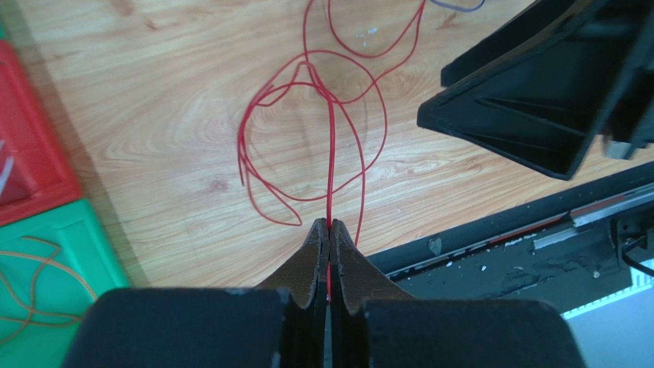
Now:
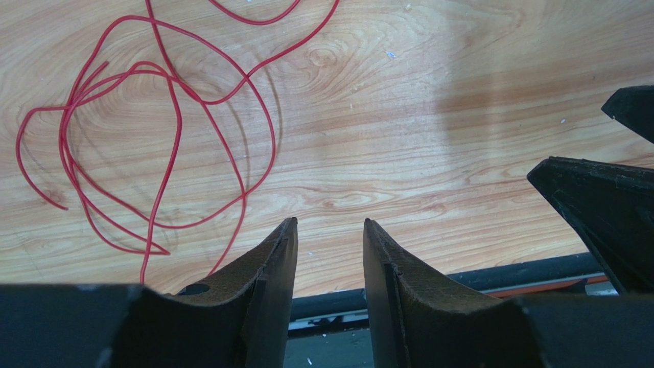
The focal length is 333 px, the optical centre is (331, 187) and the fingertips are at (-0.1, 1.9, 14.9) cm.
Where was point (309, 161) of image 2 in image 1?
[398, 141]
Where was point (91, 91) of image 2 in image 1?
[267, 98]
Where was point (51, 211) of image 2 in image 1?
[215, 197]
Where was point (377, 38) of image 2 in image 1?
[435, 63]
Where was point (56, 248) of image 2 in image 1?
[212, 229]
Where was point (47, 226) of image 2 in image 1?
[209, 210]
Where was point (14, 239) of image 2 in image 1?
[181, 225]
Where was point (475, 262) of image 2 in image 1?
[503, 204]
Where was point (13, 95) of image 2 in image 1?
[207, 111]
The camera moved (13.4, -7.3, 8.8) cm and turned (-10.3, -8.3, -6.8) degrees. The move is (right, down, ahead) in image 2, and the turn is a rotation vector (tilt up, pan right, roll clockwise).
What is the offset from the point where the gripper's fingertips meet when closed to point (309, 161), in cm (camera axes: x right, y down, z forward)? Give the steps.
Match in image 1: (398, 141)
Lens distortion: small
Without the rotation = (398, 141) rotated by (10.3, 8.3, 6.8) degrees = (463, 87)
Shift in x = 463 − 309 = 154 px
Pixels from centre = 463 − 331 = 132 px
Depth = (focal length × move right − pixels from centre × move ahead) / shift = (333 × 13.4 − 132 × 8.8) / 154 = (4462.2 − 1161.6) / 154 = 3300.6 / 154 = 21.4 cm
Right of the camera = (x − centre x) × depth / focal length = (309 − 331) × 21.4 / 333 = -1.4 cm
Down from the camera = (y − centre y) × depth / focal length = (161 − 187) × 21.4 / 333 = -1.7 cm
From the fingertips = (right, down, depth) − fingertips = (-1.4, -1.7, 21.4) − (-0.1, 1.9, 14.9) = (-1.3, -3.6, 6.5) cm
Between the fingers? no
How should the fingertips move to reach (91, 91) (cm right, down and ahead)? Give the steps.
Match in image 1: (267, 98)
Lens distortion: small
Without the rotation = (267, 98) rotated by (10.3, 8.3, 6.8) degrees = (329, 27)
Shift in x = 329 − 91 = 238 px
Pixels from centre = 329 − 331 = -2 px
Depth = (focal length × move right − pixels from centre × move ahead) / shift = (333 × 13.4 − (-2) × 8.8) / 238 = (4462.2 − (-17.6)) / 238 = 4479.8 / 238 = 18.8 cm
Right of the camera ≈ -13.8 cm
Down from the camera ≈ -5.5 cm
From the fingertips = (right, down, depth) − fingertips = (-13.8, -5.5, 18.8) − (-0.1, 1.9, 14.9) = (-13.7, -7.4, 3.9) cm
Between the fingers? no
